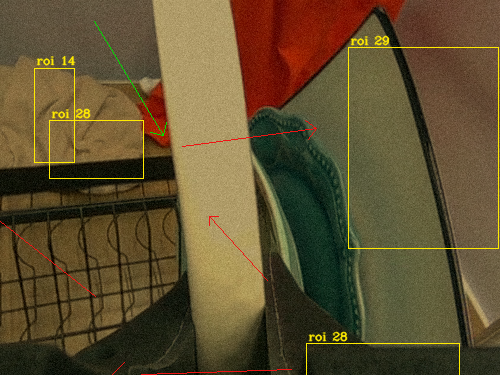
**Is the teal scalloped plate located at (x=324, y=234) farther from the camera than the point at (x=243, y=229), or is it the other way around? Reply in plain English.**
The teal scalloped plate located at (x=324, y=234).

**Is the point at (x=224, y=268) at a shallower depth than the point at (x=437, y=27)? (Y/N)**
Y.

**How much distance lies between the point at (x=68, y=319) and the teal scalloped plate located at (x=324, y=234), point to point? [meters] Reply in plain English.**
My estimate is 0.395 meters.

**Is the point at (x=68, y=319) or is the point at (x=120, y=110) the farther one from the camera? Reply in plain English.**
The point at (x=120, y=110) sits farther back.

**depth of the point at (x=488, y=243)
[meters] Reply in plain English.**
Close to 0.667 meters.

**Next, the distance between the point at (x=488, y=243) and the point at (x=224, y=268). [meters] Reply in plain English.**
It's about 0.679 meters.

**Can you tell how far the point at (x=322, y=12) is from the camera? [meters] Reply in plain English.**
0.633 meters from the camera.

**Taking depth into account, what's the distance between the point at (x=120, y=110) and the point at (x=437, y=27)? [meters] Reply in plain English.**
It comes to 0.507 meters.

